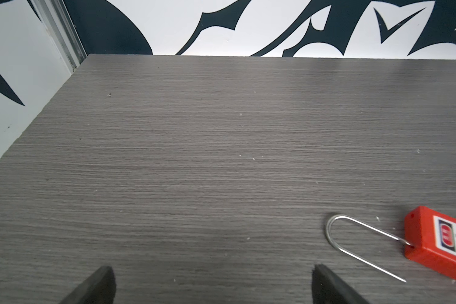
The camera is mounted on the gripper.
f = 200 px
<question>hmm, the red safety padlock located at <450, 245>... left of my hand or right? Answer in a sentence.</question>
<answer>In this image, the red safety padlock located at <450, 245> sits on the gripper's right.</answer>
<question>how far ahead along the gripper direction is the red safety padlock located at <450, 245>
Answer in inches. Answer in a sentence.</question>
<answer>The along-axis distance from the fingertips to the red safety padlock located at <450, 245> works out to 1.7 in.</answer>
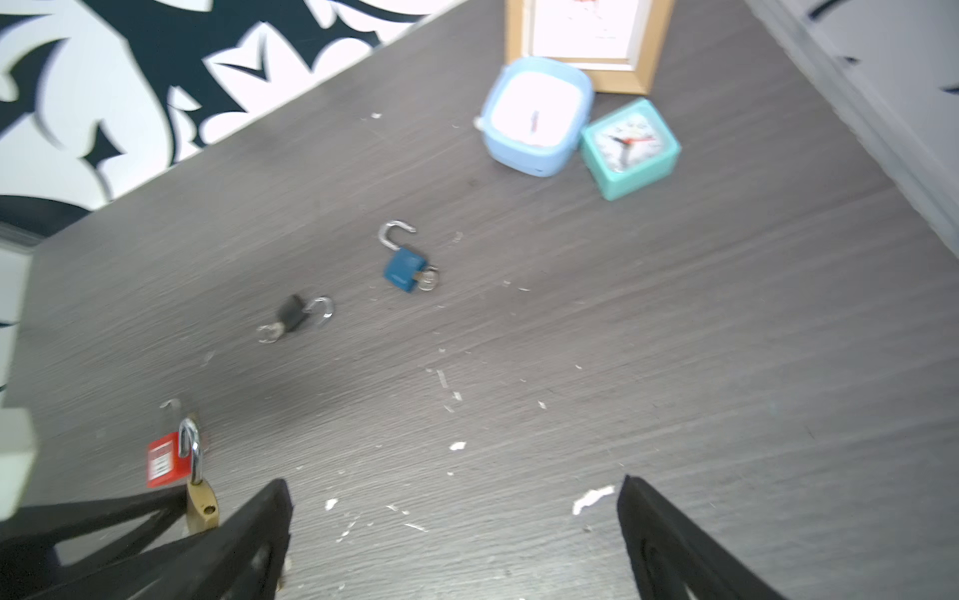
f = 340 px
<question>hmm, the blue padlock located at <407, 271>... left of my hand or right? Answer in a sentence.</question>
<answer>In this image, the blue padlock located at <407, 271> sits on the gripper's left.</answer>
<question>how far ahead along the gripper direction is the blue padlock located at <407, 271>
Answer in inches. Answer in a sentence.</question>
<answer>The along-axis distance from the fingertips to the blue padlock located at <407, 271> works out to 10.2 in.</answer>
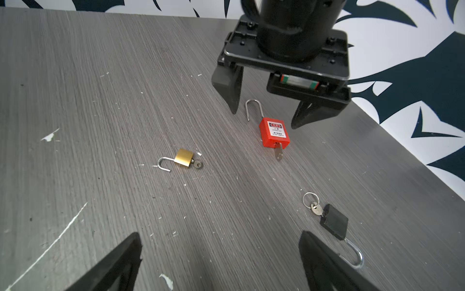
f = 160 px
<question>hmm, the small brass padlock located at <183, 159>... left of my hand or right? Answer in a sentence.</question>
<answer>In this image, the small brass padlock located at <183, 159> sits on the gripper's left.</answer>
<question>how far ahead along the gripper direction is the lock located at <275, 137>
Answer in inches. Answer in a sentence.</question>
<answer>The along-axis distance from the fingertips to the lock located at <275, 137> works out to 6.8 in.</answer>
